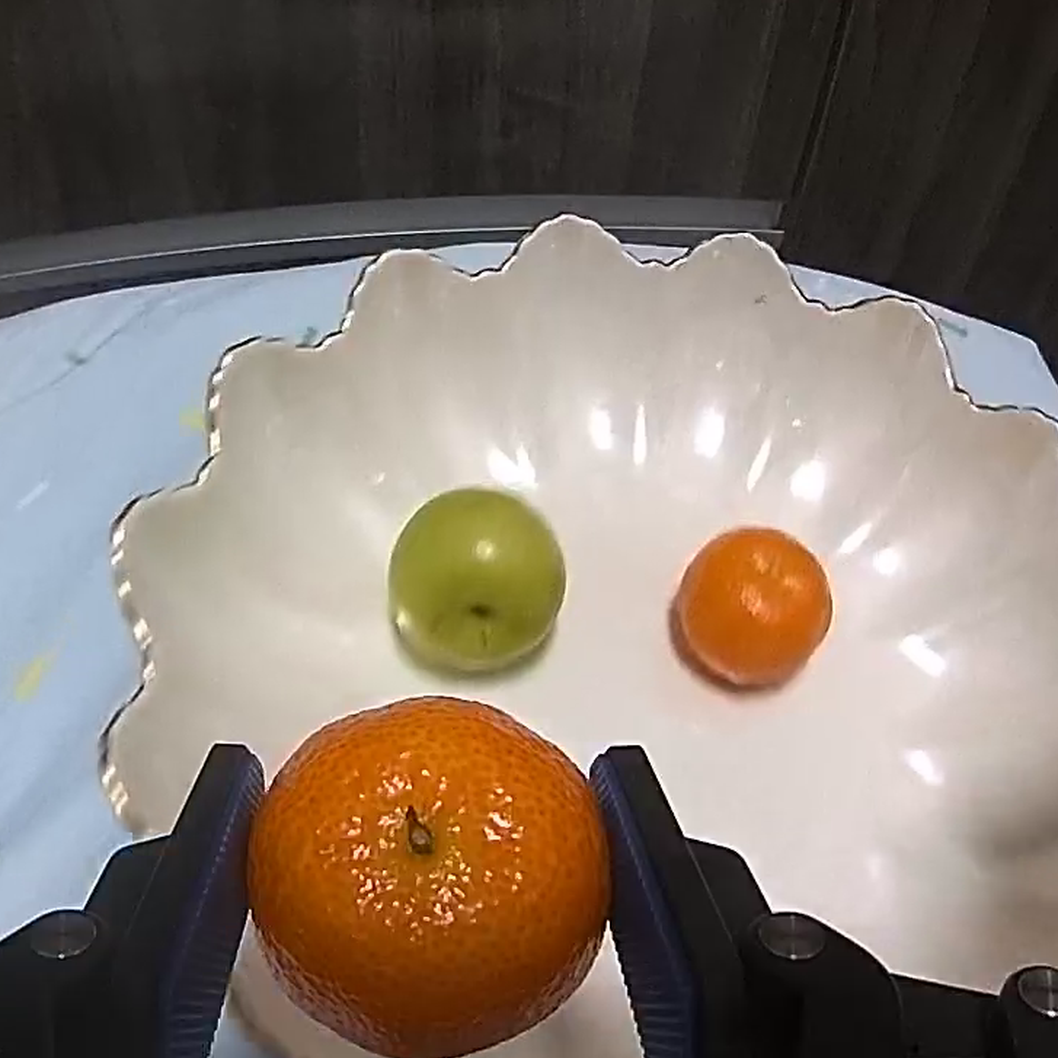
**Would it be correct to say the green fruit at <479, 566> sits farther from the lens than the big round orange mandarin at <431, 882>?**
Yes.

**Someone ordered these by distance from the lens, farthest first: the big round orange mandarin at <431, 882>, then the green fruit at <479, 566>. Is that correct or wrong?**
Wrong.

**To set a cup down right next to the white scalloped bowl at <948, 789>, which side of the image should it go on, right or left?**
Right.

